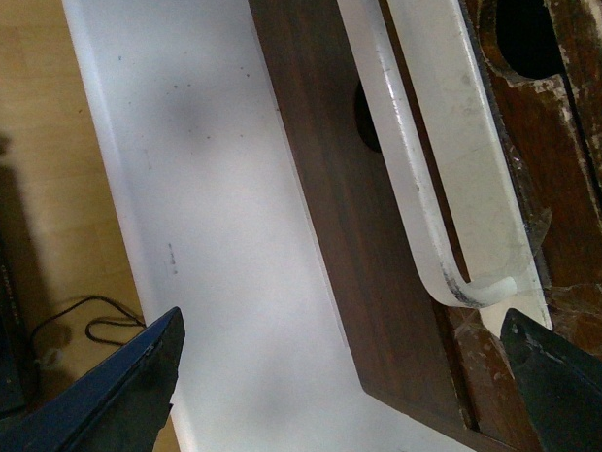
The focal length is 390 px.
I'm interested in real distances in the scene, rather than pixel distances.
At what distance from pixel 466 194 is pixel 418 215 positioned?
30 mm

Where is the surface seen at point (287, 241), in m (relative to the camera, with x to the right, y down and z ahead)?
(-0.010, 0.012, 0.288)

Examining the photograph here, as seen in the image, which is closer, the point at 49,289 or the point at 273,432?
the point at 273,432

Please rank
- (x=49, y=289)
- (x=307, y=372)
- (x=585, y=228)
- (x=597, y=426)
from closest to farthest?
(x=597, y=426), (x=585, y=228), (x=307, y=372), (x=49, y=289)

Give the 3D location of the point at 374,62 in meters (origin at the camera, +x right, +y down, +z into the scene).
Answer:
(0.025, -0.055, 0.131)

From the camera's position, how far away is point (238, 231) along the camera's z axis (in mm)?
275

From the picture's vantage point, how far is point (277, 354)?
0.895 ft

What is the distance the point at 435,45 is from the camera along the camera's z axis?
14.3 centimetres

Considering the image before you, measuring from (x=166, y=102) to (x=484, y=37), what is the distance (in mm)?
209

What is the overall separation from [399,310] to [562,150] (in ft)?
0.390

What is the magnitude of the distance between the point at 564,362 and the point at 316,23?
0.205m

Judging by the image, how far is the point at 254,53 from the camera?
0.299 metres

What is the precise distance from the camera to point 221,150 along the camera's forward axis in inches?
10.99

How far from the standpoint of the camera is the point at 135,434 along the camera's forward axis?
77 millimetres

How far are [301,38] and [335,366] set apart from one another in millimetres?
228

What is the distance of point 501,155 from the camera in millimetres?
133

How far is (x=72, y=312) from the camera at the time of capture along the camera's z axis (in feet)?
2.882

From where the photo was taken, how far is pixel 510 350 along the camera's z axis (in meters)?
0.097

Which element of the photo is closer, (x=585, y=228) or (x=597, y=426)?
(x=597, y=426)

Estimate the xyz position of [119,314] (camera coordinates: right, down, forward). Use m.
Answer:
(-0.431, 0.210, 0.915)

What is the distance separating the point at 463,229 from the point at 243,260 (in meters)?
0.162

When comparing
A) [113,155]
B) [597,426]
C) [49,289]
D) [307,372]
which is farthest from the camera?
[49,289]

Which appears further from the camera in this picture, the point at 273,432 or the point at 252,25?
the point at 252,25
